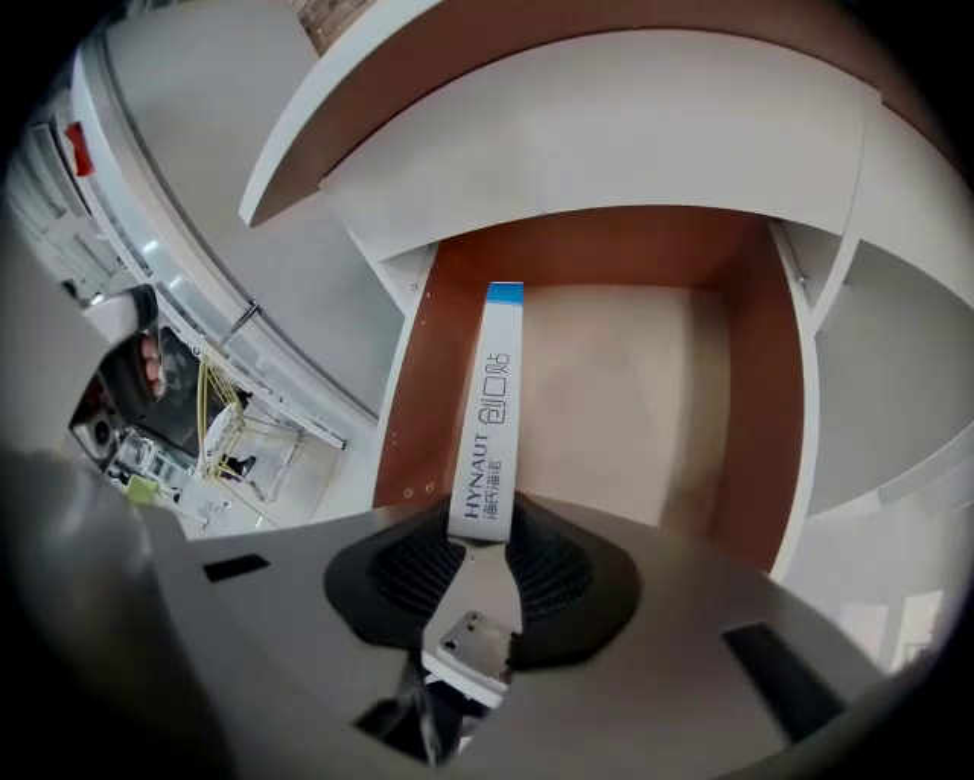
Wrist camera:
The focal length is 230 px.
Let's figure out how wide the thin white box is. Report lengths in millimetres.
Answer: Approximately 23 millimetres.
Identify whichever of the thin white box and the open wooden drawer lies farther from the camera.
Answer: Looks like the open wooden drawer.
Estimate how far the thin white box @ (493,396) lies from the open wooden drawer @ (626,381) in the physical scene. Report lengths in millimetres.
Answer: Straight line: 153 millimetres.
